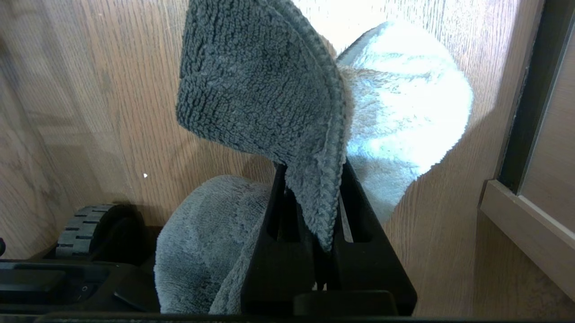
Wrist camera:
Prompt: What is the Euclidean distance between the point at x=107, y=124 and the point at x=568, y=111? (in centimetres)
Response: 68

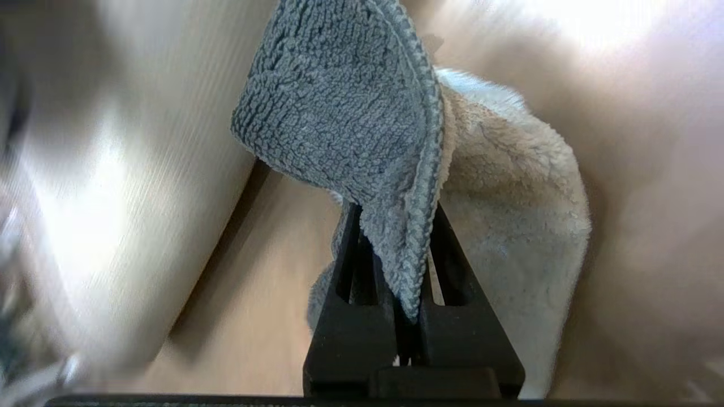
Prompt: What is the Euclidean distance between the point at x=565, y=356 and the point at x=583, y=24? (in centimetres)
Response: 15

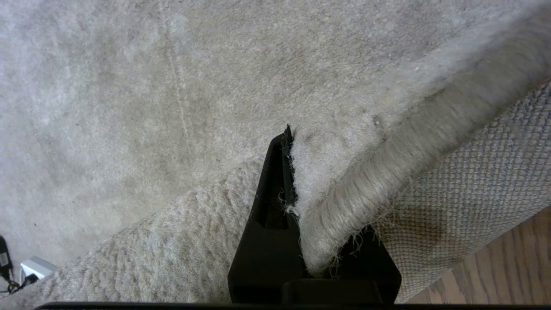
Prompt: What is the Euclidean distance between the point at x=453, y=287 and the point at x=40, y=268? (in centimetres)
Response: 91

